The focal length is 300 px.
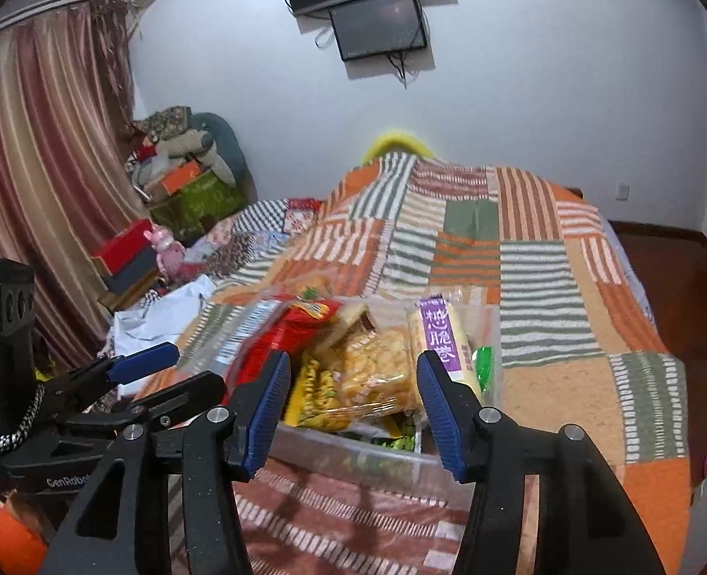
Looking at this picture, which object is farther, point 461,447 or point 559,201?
point 559,201

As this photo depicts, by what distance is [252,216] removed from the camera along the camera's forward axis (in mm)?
1043

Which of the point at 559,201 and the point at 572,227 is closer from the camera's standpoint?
the point at 572,227

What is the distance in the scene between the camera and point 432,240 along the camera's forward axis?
20.11 inches

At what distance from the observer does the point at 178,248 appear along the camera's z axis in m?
0.992

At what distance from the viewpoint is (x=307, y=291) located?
264 mm

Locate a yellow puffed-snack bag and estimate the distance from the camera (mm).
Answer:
[375,366], 191 mm

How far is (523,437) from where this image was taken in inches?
2.62

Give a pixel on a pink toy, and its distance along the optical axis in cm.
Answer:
(167, 250), 94.8 cm

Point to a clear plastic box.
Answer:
(360,458)

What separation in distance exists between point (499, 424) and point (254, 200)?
1.961m

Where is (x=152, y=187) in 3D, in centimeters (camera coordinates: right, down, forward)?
(-106.8, -53.1, 126.3)

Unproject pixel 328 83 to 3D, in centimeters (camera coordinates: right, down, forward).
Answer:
(-12.0, -100.1, 121.9)

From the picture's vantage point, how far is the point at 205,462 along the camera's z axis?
5.7 centimetres

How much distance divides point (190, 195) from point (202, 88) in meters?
0.729

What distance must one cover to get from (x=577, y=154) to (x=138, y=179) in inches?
96.48

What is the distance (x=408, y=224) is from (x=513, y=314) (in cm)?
25.8

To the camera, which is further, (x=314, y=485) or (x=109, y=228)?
(x=109, y=228)

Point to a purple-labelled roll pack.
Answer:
(442, 347)

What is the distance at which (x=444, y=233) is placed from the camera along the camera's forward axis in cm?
51.7

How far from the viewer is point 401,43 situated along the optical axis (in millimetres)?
946
